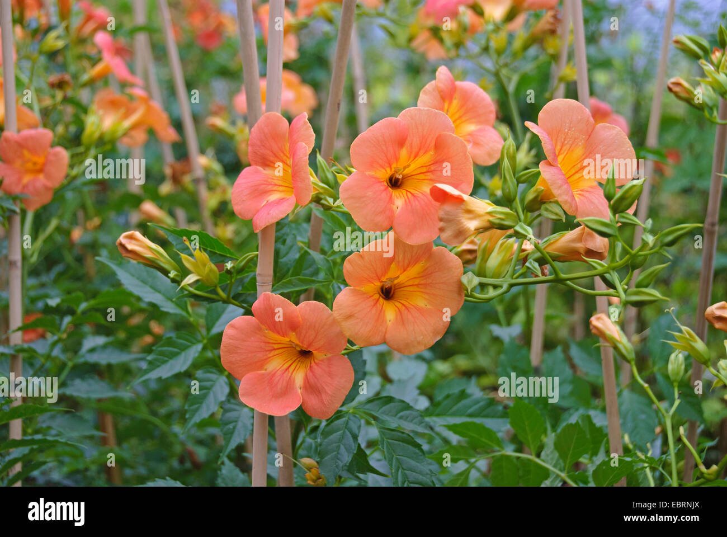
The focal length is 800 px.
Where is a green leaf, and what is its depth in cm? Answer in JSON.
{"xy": [147, 285], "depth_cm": 53.8}
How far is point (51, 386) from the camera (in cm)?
60.1
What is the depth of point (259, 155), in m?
0.432
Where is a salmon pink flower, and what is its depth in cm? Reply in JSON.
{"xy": [406, 173], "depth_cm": 42.5}
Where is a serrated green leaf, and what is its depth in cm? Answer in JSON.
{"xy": [395, 413], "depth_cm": 47.0}
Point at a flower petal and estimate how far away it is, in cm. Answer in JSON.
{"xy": [326, 386], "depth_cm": 41.9}
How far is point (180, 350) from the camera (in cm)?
50.4
